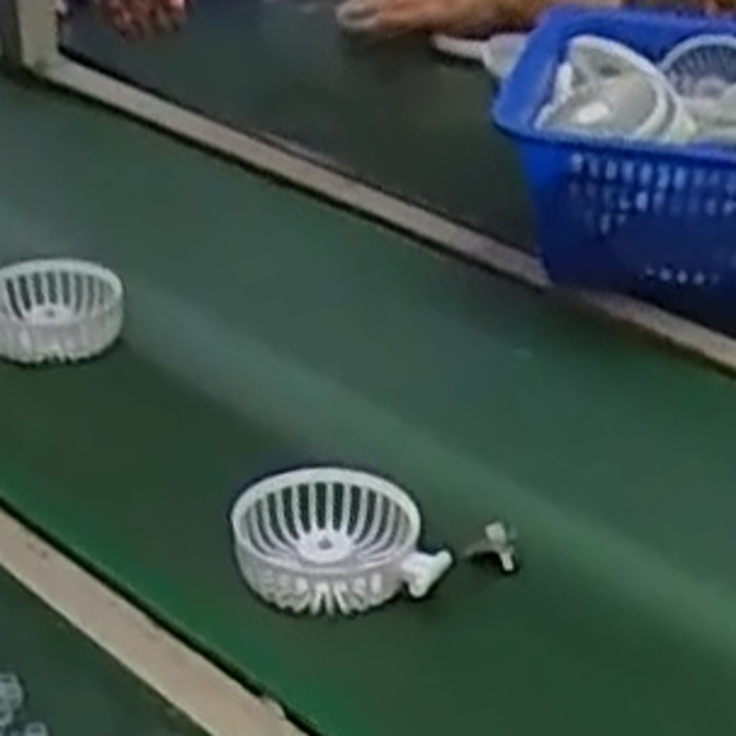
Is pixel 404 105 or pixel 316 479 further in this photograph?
pixel 404 105

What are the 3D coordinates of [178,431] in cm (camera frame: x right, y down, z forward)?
(-10.9, 3.6, 91.5)

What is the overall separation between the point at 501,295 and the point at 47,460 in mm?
321

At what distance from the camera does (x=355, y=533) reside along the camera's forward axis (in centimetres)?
78.9

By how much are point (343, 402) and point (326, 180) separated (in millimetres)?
226

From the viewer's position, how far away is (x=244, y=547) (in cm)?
76.0

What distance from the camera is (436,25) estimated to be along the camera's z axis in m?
1.397

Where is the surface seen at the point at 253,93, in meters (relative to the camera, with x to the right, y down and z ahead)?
(-0.094, -0.222, 1.336)

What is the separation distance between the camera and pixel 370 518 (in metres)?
0.795

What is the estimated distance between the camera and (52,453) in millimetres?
910

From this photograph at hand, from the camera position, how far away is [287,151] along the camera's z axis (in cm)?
118.4

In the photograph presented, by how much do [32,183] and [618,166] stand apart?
19.02 inches

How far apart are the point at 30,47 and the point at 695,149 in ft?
2.079

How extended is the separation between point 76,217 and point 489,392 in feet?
1.205

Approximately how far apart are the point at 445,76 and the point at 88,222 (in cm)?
32.8

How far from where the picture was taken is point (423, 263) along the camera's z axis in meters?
1.097

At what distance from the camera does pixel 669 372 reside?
976 mm

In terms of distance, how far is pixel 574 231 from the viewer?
40.73 inches

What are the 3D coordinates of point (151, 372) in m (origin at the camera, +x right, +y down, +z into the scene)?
(-0.130, 0.003, 0.963)
